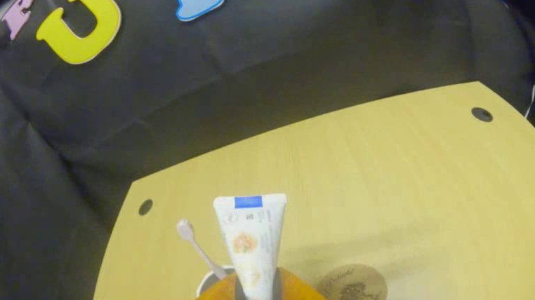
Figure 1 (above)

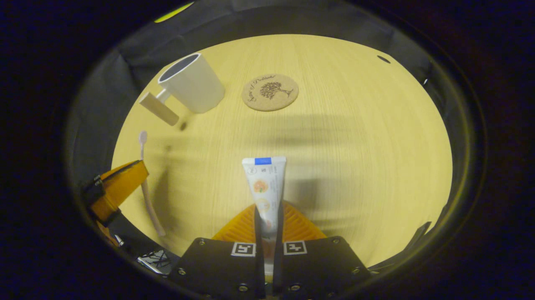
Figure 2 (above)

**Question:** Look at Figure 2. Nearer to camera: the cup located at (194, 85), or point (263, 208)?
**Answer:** Point (263, 208), it seems.

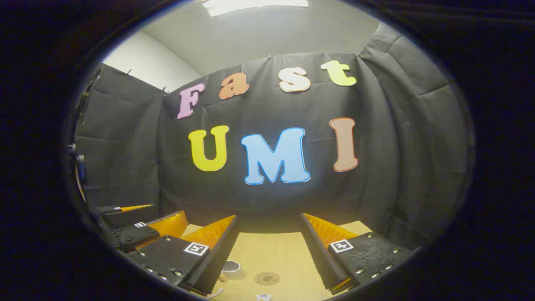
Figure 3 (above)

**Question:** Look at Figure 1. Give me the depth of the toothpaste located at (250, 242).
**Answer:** Close to 11.7 centimetres.

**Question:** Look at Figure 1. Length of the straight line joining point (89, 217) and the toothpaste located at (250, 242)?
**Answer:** It's about 94.7 centimetres.

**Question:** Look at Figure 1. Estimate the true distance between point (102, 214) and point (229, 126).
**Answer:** About 73.7 centimetres.

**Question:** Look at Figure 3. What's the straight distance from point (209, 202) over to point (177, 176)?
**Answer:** Around 32.6 centimetres.

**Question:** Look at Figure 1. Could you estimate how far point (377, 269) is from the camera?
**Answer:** Approximately 23.0 centimetres.

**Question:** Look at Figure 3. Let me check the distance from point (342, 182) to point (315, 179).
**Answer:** I'd say 15.5 centimetres.

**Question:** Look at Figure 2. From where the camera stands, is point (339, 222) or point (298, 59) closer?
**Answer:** Point (339, 222) is nearer the lens.

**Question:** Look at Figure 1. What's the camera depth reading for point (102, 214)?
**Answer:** Roughly 75.4 centimetres.

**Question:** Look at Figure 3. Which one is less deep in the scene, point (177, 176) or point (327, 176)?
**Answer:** Closer: point (327, 176)

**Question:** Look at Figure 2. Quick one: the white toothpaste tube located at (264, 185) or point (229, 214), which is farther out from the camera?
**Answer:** I'd go with point (229, 214).

